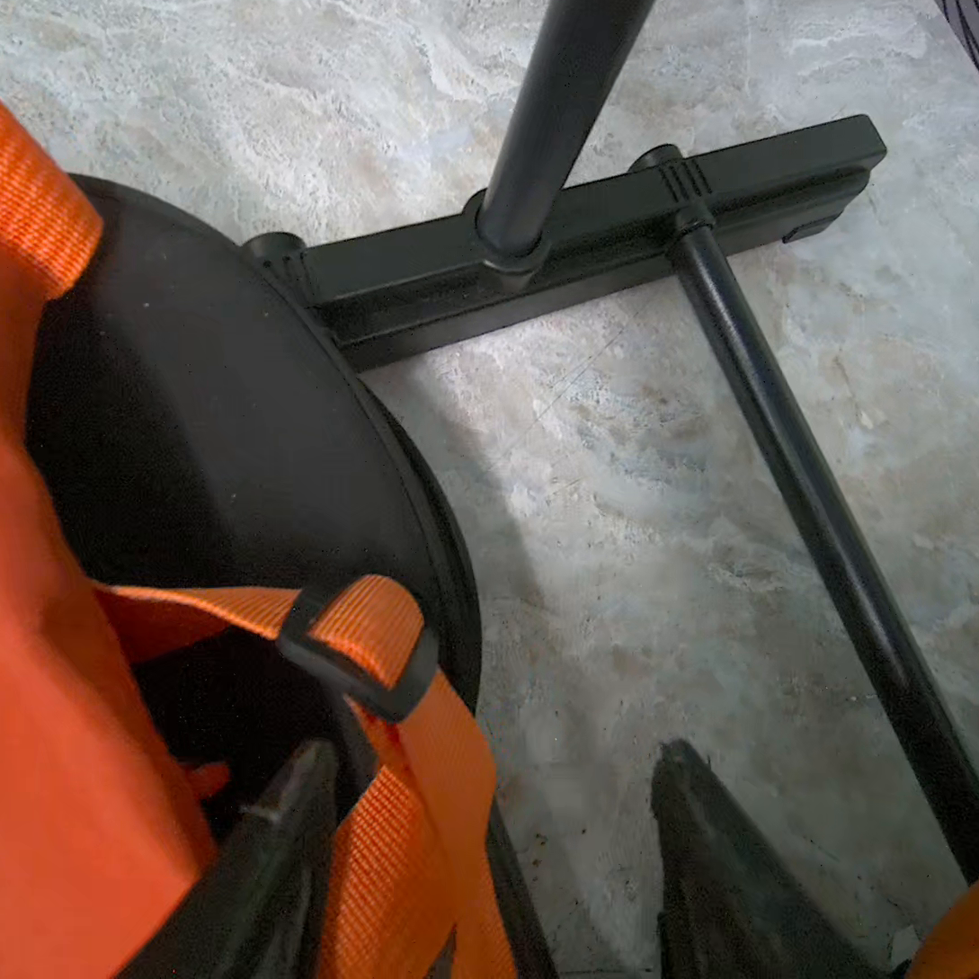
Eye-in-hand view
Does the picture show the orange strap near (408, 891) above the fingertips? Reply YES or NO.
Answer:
NO.
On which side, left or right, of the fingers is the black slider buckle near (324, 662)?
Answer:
My answer: left.
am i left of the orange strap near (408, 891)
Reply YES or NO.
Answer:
NO.
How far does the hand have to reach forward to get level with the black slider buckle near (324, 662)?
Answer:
Approx. 14 mm.
